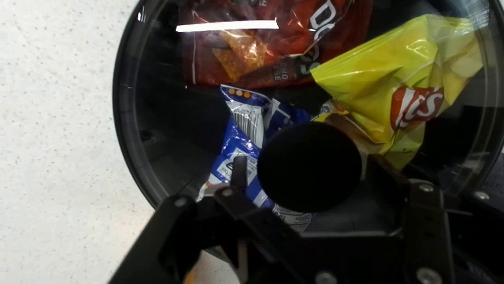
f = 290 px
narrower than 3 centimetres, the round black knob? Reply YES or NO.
NO
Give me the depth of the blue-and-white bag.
24.1 centimetres
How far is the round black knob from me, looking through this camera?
14.9 centimetres
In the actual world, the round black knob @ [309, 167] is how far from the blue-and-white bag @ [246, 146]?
9.9 centimetres
